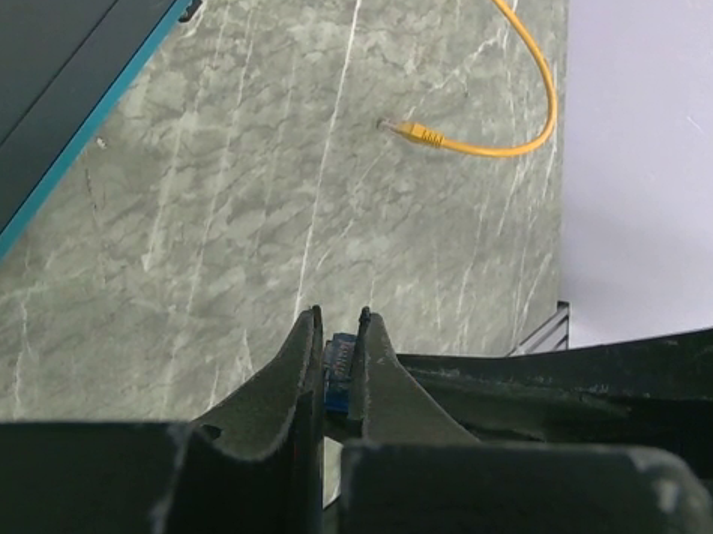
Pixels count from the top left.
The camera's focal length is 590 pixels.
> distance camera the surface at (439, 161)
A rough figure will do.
From the viewpoint of this photo, the surface at (439, 161) is 47cm away.
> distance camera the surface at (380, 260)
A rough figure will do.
From the viewpoint of this photo, the surface at (380, 260) is 42cm away.
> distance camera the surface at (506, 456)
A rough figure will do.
From the viewpoint of this photo, the surface at (506, 456) is 3cm away.
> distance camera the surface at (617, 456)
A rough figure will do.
From the viewpoint of this photo, the surface at (617, 456) is 3cm away.
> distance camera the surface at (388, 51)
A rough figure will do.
From the viewpoint of this photo, the surface at (388, 51) is 40cm away.
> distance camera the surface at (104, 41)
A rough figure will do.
From the viewpoint of this photo, the surface at (104, 41) is 20cm away.
